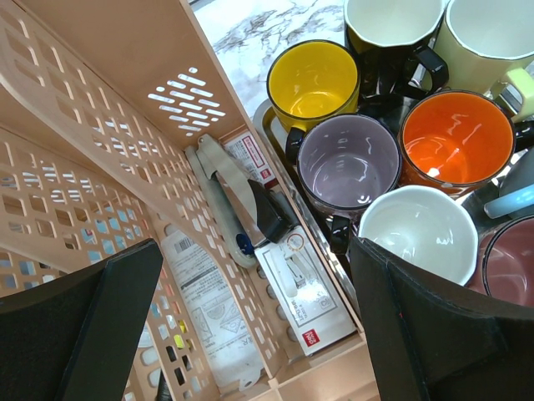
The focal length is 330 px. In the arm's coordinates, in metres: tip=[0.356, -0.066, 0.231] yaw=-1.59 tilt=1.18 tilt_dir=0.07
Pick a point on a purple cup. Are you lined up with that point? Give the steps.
Purple cup: pixel (349, 160)
Going straight down, the gripper lands at: (297, 276)
Gap right in the picture ≈ 0.059 m
Gap up in the picture ≈ 0.124 m
Picture right, in the arm's axes = (cos(yaw), sin(yaw)) = (cos(-1.59), sin(-1.59)) = (-0.019, -1.000)
Picture up, in the arm's axes = (-sin(yaw), cos(yaw)) = (1.000, -0.019)
Move = gap right · picture right + gap up · picture up = 0.059 · (-0.019, -1.000) + 0.124 · (1.000, -0.019) = (0.123, -0.061) m
Target = tip + move = (0.356, -0.066) + (0.123, -0.061) = (0.479, -0.127) m
Length of the move = √(0.123² + (-0.061)²) = 0.137 m
Lined up (within 0.02 m)? 0.137 ≥ 0.02, so no
